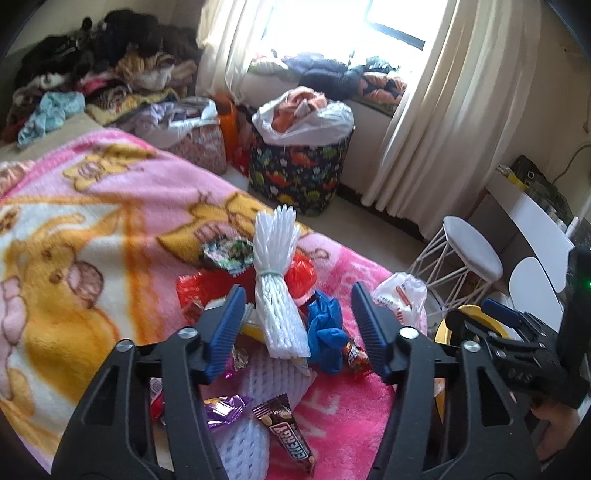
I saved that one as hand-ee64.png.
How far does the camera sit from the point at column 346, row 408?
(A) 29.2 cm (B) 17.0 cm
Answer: B
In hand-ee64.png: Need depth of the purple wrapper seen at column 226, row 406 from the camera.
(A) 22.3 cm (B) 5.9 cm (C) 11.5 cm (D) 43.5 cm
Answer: C
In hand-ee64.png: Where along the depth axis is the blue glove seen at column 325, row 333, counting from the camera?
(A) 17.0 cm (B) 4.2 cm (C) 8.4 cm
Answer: A
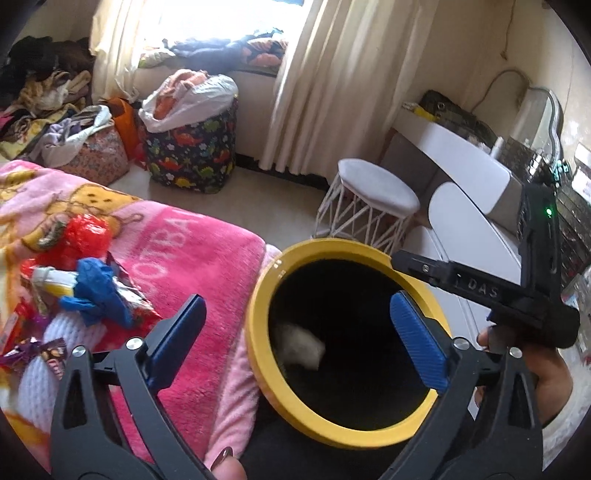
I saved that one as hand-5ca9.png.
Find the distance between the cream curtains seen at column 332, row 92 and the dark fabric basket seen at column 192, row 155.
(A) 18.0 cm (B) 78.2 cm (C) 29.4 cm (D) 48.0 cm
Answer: B
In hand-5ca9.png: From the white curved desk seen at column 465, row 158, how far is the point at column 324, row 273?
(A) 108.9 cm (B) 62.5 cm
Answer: B
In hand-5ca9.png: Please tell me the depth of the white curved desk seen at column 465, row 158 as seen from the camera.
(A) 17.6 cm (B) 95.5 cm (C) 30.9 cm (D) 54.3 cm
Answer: D
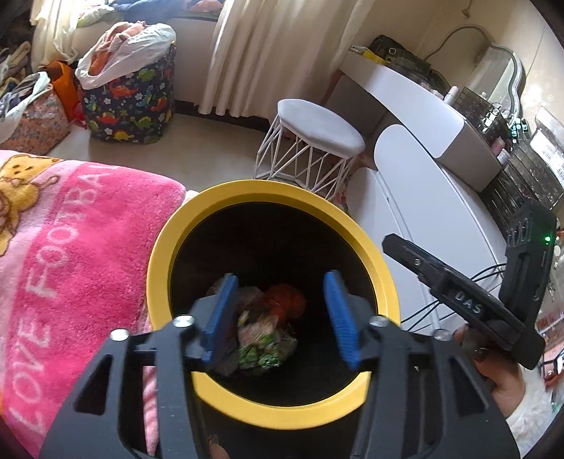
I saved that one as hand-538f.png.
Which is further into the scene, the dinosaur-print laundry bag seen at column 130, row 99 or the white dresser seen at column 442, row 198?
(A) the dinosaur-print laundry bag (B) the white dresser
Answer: A
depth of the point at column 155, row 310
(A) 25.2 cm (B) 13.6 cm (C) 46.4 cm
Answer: B
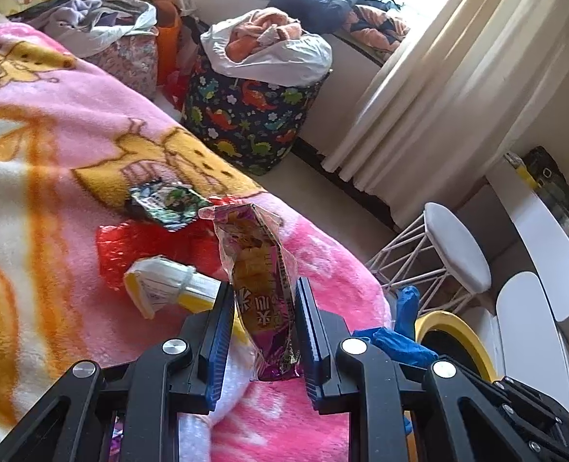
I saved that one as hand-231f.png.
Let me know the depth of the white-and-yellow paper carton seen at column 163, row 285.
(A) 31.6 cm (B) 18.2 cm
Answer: B
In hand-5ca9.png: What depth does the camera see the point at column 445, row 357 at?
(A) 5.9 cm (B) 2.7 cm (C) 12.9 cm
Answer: A
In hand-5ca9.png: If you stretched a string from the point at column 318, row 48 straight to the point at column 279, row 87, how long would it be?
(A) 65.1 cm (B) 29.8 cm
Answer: B
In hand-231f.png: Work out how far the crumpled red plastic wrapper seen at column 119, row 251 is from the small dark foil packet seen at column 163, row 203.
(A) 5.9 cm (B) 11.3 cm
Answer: A
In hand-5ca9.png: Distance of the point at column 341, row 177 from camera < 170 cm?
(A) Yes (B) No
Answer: A
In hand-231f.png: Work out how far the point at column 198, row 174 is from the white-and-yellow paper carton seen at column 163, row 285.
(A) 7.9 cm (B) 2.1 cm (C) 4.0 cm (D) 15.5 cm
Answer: D
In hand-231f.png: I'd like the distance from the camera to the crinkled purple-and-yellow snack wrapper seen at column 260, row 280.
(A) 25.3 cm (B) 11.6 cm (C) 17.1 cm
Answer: B
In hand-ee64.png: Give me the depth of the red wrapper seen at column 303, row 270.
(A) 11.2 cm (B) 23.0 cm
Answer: B
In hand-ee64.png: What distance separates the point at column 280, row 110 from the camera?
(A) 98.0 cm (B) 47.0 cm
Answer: A
